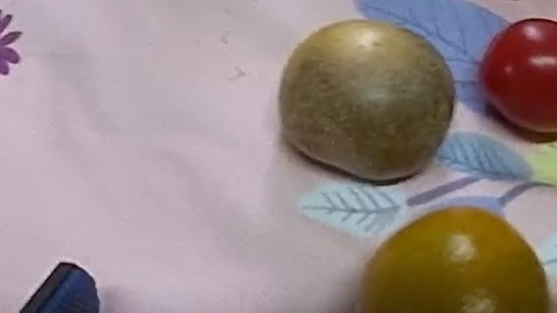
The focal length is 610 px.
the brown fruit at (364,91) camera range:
13.1 cm
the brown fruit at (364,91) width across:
4.0 cm
